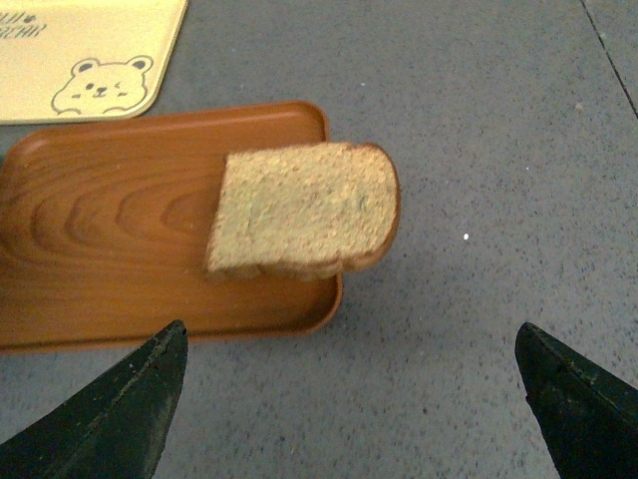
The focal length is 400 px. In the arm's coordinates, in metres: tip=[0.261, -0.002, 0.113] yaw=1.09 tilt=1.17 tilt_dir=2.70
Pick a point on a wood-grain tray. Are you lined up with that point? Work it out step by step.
Wood-grain tray: at (110, 204)
Going straight down, the gripper lands at: (349, 453)
Gap right in the image ~ -0.205 m
Gap up in the image ~ 0.193 m
Image right, in the arm's axes = (cos(yaw), sin(yaw)) = (cos(1.09), sin(1.09)) = (0.462, 0.887)
Image up, in the arm's axes = (-sin(yaw), cos(yaw)) = (-0.887, 0.462)
Move = gap right * image right + gap up * image up = -0.205 * (0.462, 0.887) + 0.193 * (-0.887, 0.462) = (-0.266, -0.093) m
Target = tip + move = (0.261, -0.002) + (-0.266, -0.093) = (-0.005, -0.095) m
Distance to move = sqrt((-0.266)**2 + (-0.093)**2) = 0.282 m
Lined up (within 0.02 m)? 0.282 >= 0.02, so no
